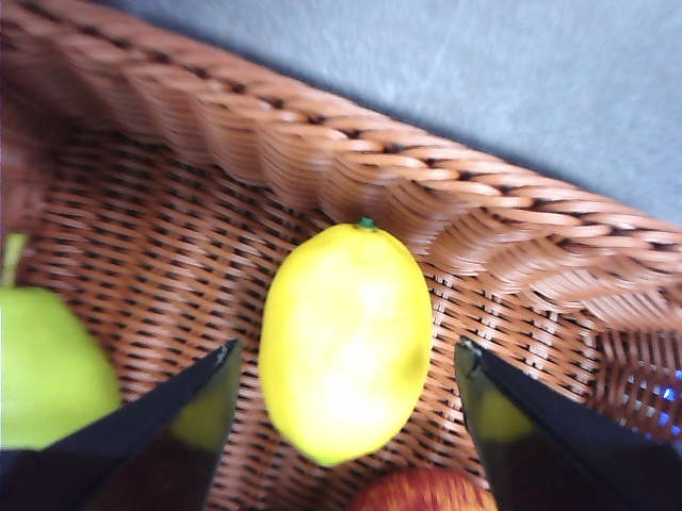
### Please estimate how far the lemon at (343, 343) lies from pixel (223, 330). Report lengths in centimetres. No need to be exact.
8 cm

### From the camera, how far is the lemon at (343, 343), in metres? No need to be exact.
0.14 m

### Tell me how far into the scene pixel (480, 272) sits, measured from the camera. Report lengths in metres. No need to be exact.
0.19 m

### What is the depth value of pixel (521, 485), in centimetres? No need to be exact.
9 cm

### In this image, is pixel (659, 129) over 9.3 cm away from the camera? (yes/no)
yes

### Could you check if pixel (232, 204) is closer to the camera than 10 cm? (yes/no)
no

